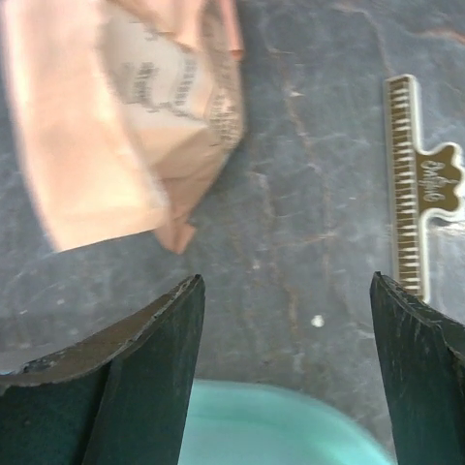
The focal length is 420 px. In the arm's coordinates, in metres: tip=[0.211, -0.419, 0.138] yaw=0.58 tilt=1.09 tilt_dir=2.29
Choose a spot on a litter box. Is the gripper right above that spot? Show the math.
Litter box: pixel (257, 425)
Spot straight below the gripper: (339, 299)
Offset right in the image: about -0.051 m
Offset up in the image: about -0.076 m
Image right, in the arm's axes = (cos(yaw), sin(yaw)) = (cos(0.58), sin(0.58)) = (0.836, 0.548)
Image up, in the arm's axes = (-sin(yaw), cos(yaw)) = (-0.548, 0.836)
Move = offset right * image right + offset up * image up = -0.051 * (0.836, 0.548) + (-0.076) * (-0.548, 0.836) = (-0.001, -0.091) m
Target = tip + move = (0.211, -0.419) + (-0.001, -0.091) = (0.210, -0.510) m
Distance to move = sqrt((-0.001)^2 + (-0.091)^2) = 0.091 m
Lined up (within 0.02 m)? 0.091 >= 0.02, so no
